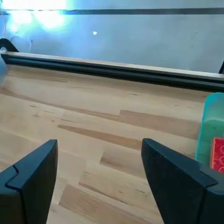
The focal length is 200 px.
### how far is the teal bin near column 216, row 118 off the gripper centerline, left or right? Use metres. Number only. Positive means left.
-0.215

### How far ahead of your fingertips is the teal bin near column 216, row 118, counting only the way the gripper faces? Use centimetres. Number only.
21.9

